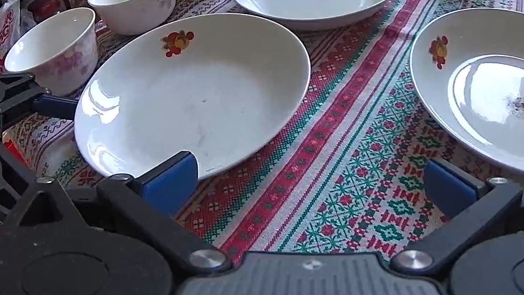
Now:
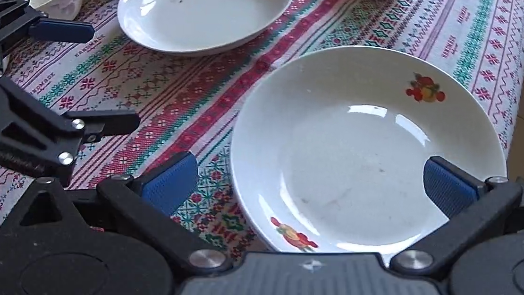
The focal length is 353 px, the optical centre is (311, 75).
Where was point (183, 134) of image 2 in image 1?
[340, 94]
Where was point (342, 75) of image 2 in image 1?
[473, 27]
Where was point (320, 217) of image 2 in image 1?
[499, 140]
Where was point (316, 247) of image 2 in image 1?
[512, 159]
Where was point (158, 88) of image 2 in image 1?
hidden
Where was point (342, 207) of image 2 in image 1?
[512, 129]
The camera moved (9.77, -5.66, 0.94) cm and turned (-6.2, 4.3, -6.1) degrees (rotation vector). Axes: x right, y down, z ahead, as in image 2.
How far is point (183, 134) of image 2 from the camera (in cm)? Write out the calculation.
Match in image 1: (340, 94)
Lens distortion: too large to triangulate
Estimated depth ≈ 24.9 cm
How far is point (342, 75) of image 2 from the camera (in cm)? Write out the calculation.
Match in image 1: (473, 27)
Lens distortion: too large to triangulate
Estimated depth ≈ 26.8 cm
